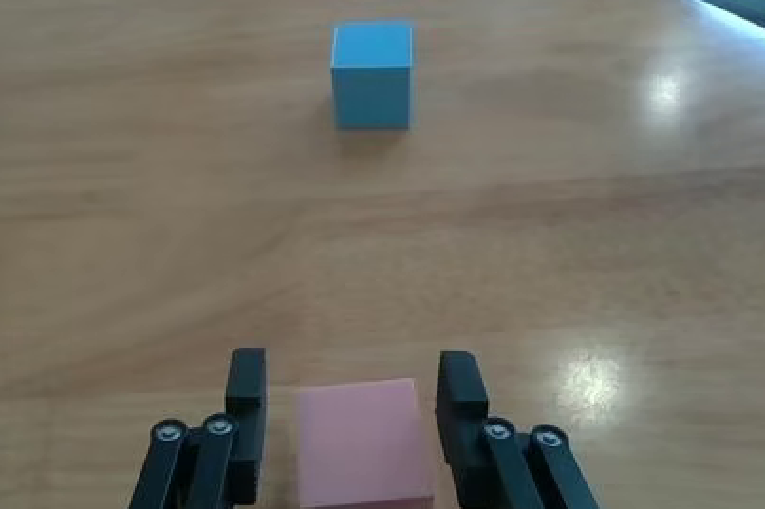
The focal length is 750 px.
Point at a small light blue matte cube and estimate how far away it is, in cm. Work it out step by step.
Pixel: (373, 52)
Edges: (372, 21), (372, 128)
Size in pixels = 128 − 21 = 107 px
Real size ≈ 4.2 cm
Depth = focal length × real size / size in pixels = 750 × 4.2 / 107 = 29.4 cm
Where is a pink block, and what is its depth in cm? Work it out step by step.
Pixel: (363, 447)
Edges: (298, 448), (426, 448)
Size in pixels = 426 − 298 = 128 px
Real size ≈ 2.9 cm
Depth = focal length × real size / size in pixels = 750 × 2.9 / 128 = 17.0 cm
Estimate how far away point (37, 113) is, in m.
0.326
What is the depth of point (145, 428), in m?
0.214
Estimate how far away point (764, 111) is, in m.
0.286
